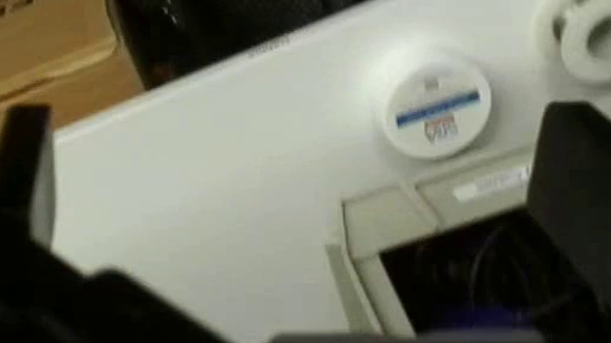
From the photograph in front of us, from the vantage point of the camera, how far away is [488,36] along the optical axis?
611 mm

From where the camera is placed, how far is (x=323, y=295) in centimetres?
66.7

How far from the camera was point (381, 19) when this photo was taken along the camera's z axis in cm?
58.9

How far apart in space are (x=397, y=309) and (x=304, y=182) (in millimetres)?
128

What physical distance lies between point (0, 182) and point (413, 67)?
49.3cm

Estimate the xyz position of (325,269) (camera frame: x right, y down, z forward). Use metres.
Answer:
(0.013, 0.071, 0.657)

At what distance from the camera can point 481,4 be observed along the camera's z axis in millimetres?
600

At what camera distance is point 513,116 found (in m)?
0.640

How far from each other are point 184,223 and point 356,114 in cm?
14.2

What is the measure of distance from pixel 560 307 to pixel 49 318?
21.07 inches

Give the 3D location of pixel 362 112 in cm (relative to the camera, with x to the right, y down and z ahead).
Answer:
(3.8, -4.1, 61.4)

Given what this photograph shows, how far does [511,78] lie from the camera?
0.628 meters

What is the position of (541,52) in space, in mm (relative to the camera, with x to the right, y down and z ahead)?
(157, -82, 625)

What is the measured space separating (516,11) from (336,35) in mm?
121

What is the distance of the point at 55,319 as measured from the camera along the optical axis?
0.289ft

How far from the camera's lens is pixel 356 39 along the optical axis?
59.0cm

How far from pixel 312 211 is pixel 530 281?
0.148 m

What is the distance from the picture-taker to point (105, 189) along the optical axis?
590mm
